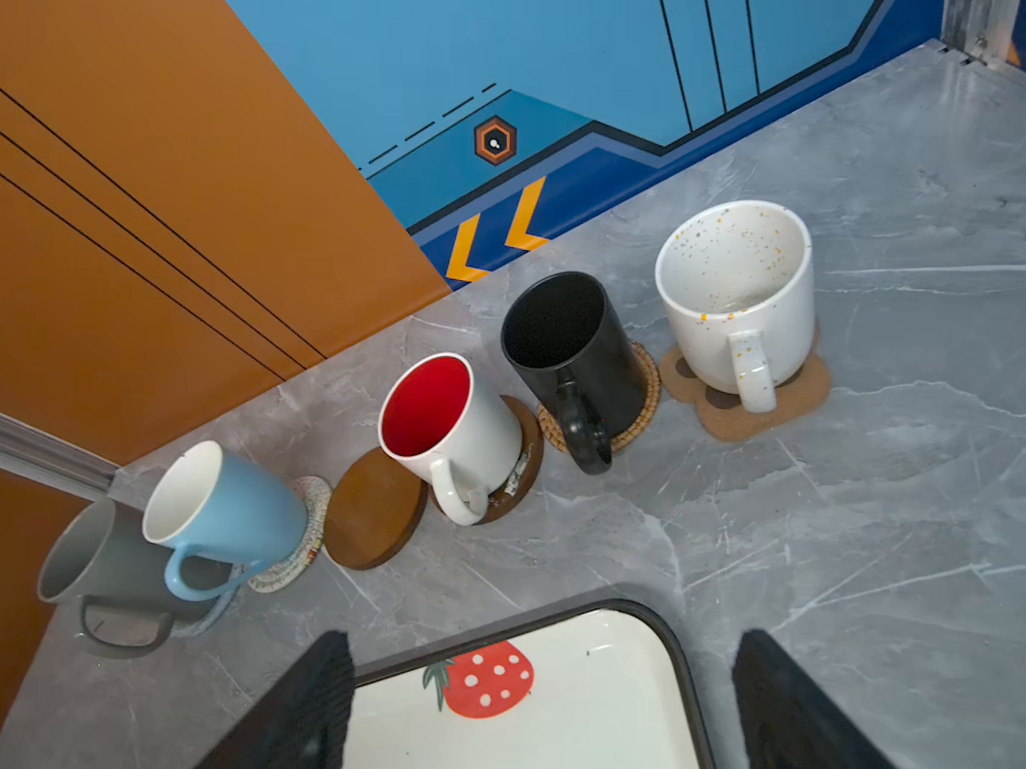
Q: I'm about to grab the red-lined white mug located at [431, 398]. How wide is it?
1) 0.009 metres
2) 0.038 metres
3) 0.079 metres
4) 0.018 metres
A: 3
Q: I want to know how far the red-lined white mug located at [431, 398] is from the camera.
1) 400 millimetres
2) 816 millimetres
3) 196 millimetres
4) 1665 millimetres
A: 1
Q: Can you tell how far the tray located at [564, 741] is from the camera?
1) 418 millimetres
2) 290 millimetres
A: 2
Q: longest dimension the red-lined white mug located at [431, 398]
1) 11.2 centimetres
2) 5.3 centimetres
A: 1
